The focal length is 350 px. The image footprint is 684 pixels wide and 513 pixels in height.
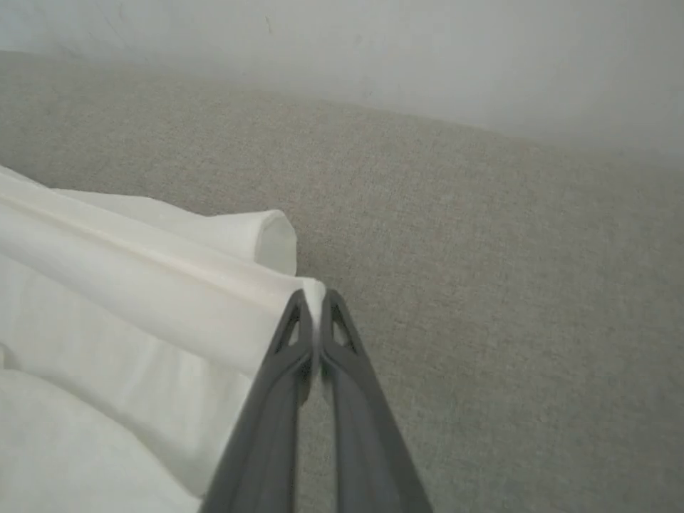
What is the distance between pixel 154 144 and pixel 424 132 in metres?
0.237

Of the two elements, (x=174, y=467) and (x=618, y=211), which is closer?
(x=174, y=467)

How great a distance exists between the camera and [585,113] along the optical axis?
0.364m

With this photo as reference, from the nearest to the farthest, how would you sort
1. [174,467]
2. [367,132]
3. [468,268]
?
[174,467] → [468,268] → [367,132]

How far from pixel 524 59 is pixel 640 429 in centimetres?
31.3

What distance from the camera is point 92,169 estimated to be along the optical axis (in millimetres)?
276

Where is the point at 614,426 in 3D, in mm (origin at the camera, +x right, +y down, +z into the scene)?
(141, 88, 187)

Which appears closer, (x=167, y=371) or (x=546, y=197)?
(x=167, y=371)

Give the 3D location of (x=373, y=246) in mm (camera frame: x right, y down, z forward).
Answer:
(21, -7, 240)

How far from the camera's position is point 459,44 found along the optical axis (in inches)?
13.42

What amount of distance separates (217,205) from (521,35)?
30.6 centimetres

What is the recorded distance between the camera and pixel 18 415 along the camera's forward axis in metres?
0.183

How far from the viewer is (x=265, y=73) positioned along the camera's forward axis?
43.9cm

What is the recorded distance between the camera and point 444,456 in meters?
0.177

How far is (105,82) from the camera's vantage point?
363 mm

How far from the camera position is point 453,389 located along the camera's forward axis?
19.3 centimetres

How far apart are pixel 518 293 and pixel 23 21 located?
75.2 centimetres

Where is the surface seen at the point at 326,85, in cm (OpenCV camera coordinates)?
(-1.9, -20.9, 42.7)

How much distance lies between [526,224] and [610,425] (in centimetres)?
13.0

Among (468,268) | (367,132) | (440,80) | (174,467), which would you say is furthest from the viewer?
(440,80)

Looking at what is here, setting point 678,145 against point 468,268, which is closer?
point 468,268

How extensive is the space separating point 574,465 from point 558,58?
0.331 meters

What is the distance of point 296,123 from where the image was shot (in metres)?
0.315
